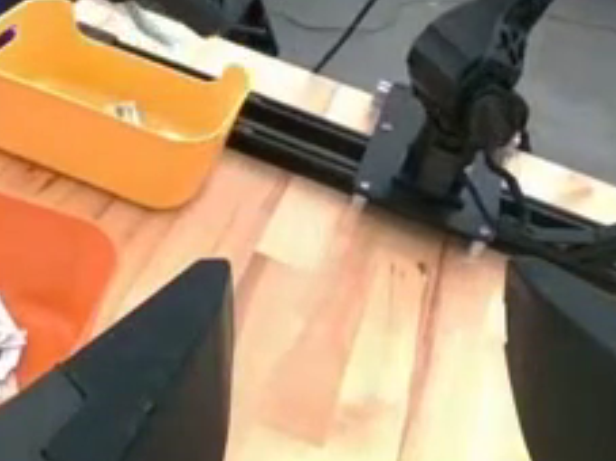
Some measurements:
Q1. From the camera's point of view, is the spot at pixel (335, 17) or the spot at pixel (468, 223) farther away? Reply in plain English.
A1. It's the spot at pixel (335, 17).

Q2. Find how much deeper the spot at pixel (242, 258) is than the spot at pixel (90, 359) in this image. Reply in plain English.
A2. Something like 58.1 cm.

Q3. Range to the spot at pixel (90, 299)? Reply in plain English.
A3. 53.4 cm from the camera.

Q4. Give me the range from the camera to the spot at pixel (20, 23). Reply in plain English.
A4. 69.9 cm from the camera.

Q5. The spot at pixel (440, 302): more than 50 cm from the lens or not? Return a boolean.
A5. True

